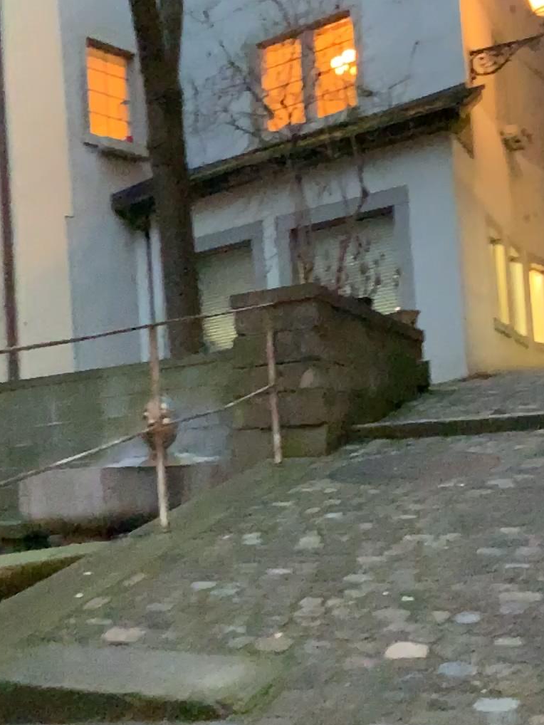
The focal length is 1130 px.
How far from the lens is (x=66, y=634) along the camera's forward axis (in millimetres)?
3111

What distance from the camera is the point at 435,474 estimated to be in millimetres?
4630

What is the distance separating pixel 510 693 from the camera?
2.45 metres

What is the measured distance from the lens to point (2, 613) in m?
3.40

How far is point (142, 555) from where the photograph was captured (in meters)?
3.91

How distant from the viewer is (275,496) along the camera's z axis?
4.60m

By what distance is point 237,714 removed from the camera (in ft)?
8.12

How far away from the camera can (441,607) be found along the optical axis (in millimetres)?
3056

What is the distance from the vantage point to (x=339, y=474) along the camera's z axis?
191 inches
